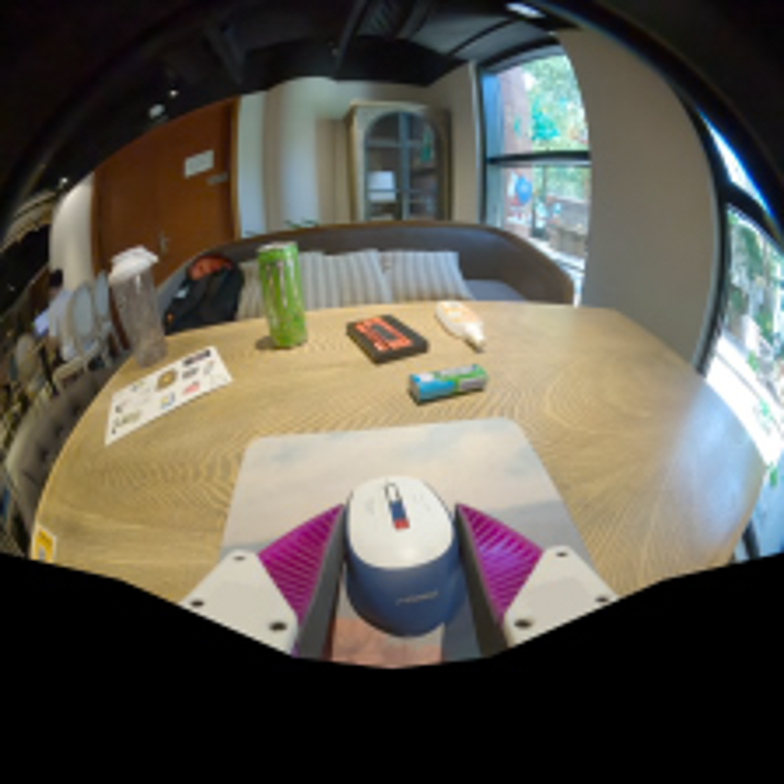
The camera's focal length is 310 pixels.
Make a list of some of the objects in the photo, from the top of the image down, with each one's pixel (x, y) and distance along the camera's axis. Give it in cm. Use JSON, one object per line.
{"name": "glass door cabinet", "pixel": [400, 169], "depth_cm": 208.1}
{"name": "brown sofa", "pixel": [491, 260], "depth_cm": 139.1}
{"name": "green can", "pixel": [278, 264], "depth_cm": 36.4}
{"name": "striped cushion", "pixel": [411, 274], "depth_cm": 121.2}
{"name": "striped cushion", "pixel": [358, 274], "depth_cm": 118.4}
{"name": "striped cushion", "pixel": [320, 281], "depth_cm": 113.3}
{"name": "black backpack", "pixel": [215, 299], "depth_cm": 108.6}
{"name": "white plastic bottle", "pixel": [460, 320], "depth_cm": 46.2}
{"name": "black and orange cassette tape", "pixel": [383, 337], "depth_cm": 41.9}
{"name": "white sticker sheet", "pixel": [201, 372], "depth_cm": 38.4}
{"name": "blue and green small box", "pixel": [432, 386], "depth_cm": 31.5}
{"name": "grey mouse pad", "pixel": [491, 467], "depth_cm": 24.4}

